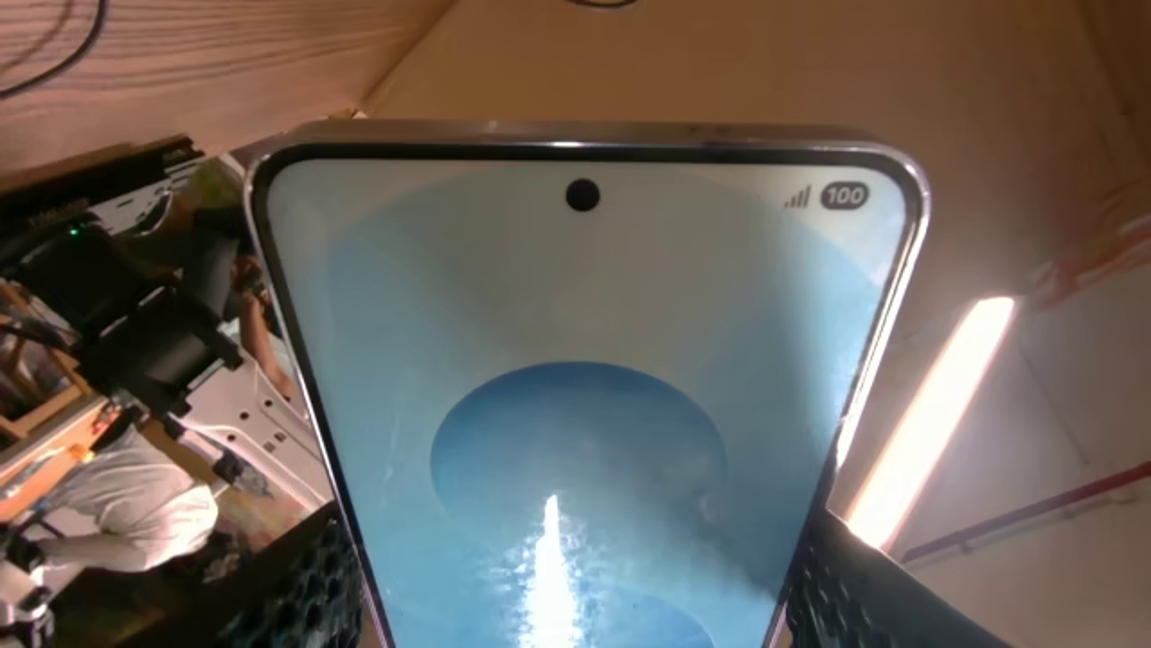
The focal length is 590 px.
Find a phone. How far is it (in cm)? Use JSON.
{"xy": [585, 299], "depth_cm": 6.6}
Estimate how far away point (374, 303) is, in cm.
6.8
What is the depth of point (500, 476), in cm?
8.0
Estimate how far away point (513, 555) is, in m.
0.09
